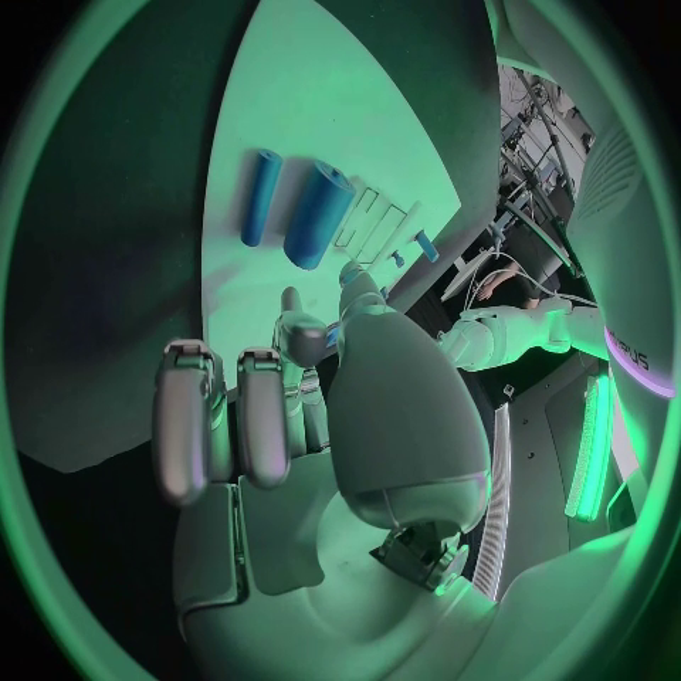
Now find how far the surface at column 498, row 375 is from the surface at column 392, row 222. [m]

3.321m

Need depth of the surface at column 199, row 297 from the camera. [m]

0.135m

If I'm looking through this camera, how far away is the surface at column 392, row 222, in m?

0.181m

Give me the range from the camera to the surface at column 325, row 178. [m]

0.098m

